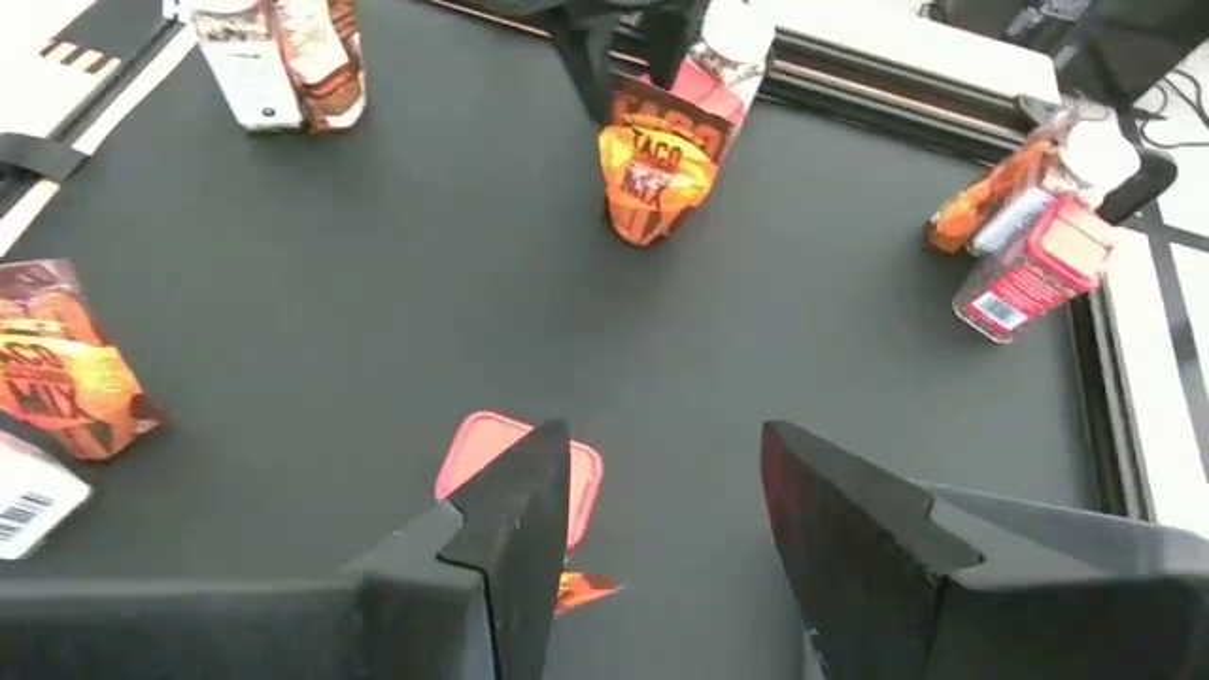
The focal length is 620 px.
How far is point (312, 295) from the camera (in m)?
0.384
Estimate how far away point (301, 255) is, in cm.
39.6
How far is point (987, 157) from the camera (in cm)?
53.8
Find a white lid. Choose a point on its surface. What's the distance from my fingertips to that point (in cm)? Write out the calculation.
Where the fingertips would meet: at (665, 448), depth: about 10.9 cm
White lid: at (1098, 153), depth: about 41.2 cm
Forward = object depth - fingertip depth = 41.2 - 10.9 = 30.3 cm
Right of the fingertips: about 32.3 cm
Down from the fingertips: about -14.6 cm
Distance = sqrt(forward^2 + right^2 + down^2) = sqrt(30.3^2 + 32.3^2 + (-14.6)^2) = 46.6 cm
